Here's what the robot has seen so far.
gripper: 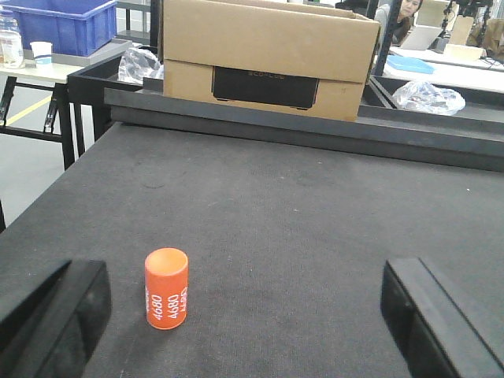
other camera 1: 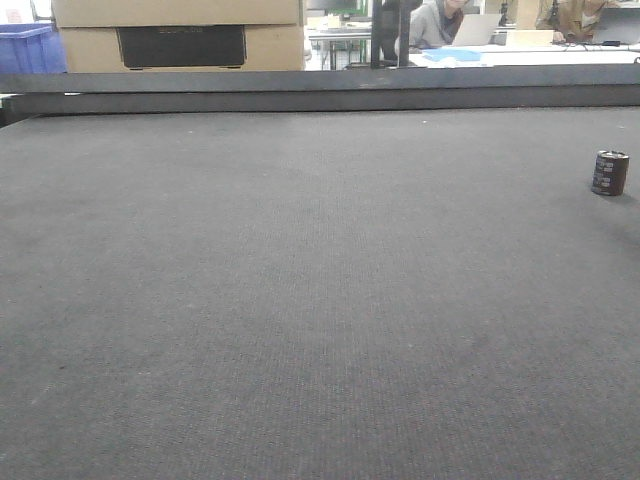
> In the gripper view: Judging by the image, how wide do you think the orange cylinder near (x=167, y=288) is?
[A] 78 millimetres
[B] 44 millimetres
[B]
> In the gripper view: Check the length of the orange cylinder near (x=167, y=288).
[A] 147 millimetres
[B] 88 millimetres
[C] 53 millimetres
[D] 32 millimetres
[B]
